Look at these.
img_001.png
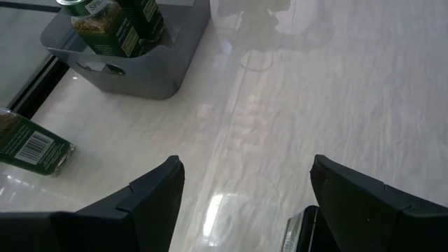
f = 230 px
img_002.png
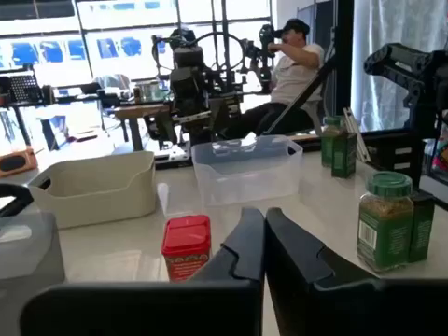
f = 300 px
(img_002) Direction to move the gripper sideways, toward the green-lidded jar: right.
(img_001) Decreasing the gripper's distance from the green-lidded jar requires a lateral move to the left.
